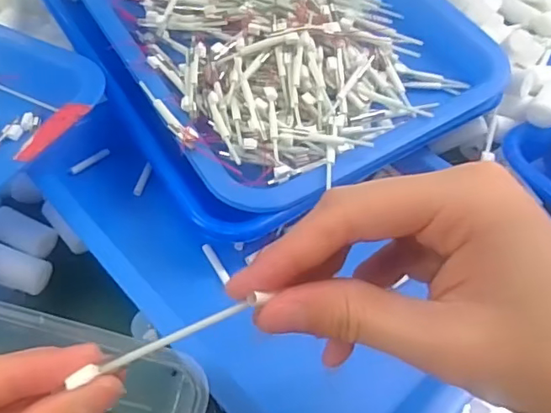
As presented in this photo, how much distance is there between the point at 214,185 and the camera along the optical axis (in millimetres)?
303

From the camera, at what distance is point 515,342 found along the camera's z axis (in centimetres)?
15.2

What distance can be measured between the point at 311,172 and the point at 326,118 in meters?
0.037

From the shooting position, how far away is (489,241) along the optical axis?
155mm

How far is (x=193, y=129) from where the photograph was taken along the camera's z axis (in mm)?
313

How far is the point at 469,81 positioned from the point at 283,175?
0.151 metres

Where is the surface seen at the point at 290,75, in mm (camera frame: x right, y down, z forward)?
(9, -84, 337)

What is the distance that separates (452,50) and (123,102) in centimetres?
23.0

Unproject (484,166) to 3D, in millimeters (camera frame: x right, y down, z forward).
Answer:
(62, -12, 163)

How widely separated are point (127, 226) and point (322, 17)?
19.4 centimetres

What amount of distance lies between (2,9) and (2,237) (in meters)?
0.202

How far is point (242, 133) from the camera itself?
0.319 m

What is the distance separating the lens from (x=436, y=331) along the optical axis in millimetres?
160

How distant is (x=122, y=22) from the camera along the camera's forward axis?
1.206 ft

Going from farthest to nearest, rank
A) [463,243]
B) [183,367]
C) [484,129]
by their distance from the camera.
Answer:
1. [484,129]
2. [183,367]
3. [463,243]

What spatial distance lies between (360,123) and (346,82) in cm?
3.1

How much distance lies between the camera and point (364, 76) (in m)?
0.355

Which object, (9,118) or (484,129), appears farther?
(484,129)

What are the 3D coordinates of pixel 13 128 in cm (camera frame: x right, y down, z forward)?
(-15.8, -4.7, 31.1)

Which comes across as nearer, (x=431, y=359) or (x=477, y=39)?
(x=431, y=359)

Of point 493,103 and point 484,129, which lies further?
point 484,129

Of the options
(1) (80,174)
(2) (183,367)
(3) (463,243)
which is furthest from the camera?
(1) (80,174)

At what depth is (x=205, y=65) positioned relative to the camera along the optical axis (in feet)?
1.128
